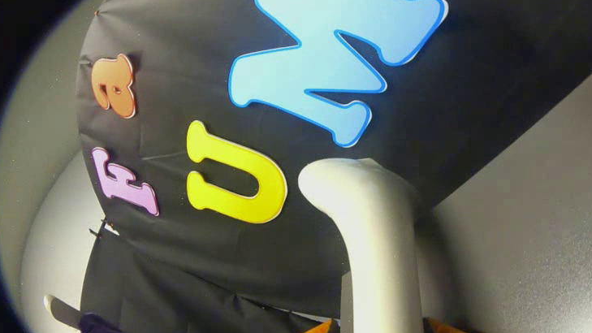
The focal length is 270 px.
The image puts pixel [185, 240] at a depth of 35.9 in.
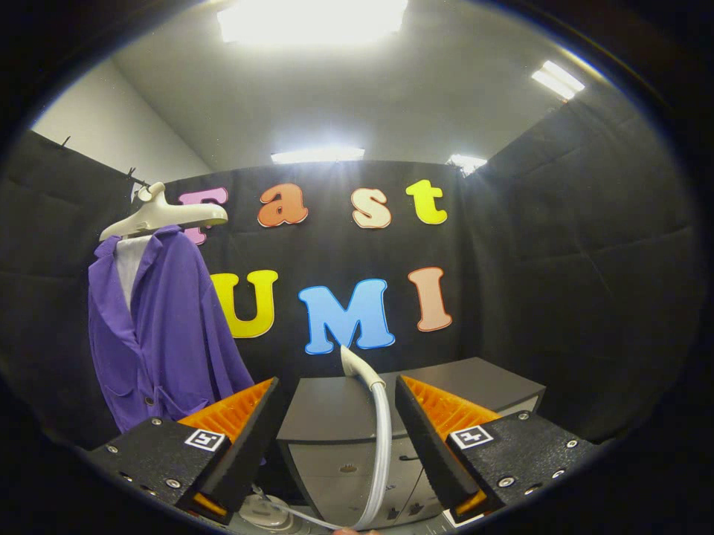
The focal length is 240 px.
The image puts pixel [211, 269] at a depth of 35.3 in.
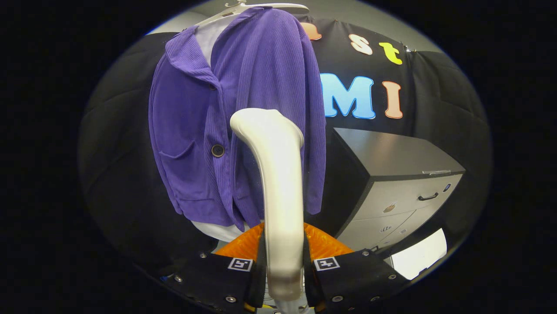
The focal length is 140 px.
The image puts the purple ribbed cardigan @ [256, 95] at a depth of 7.6 in.
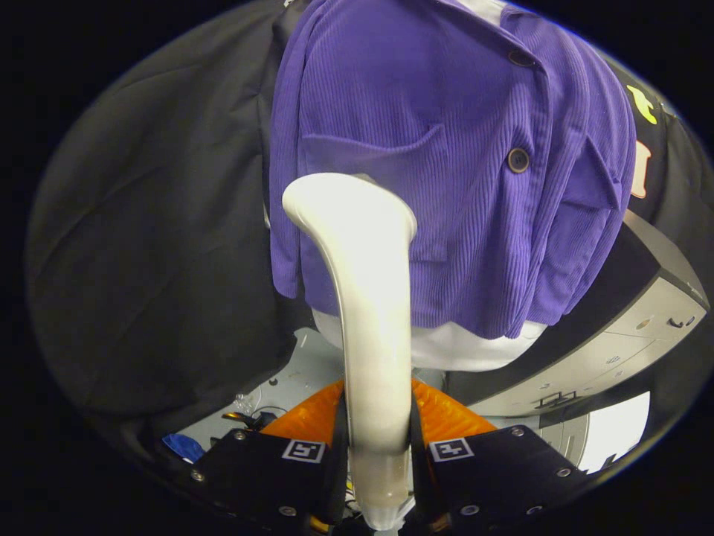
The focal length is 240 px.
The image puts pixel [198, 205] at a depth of 22.0 in.
